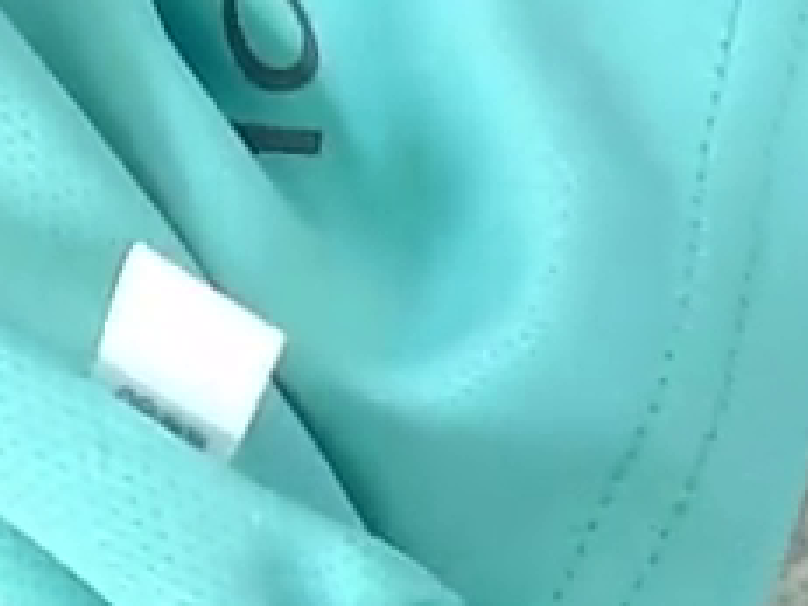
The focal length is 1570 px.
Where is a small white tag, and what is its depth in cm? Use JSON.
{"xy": [190, 352], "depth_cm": 14.5}
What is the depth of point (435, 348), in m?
0.153
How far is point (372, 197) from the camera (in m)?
0.160
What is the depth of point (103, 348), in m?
0.145
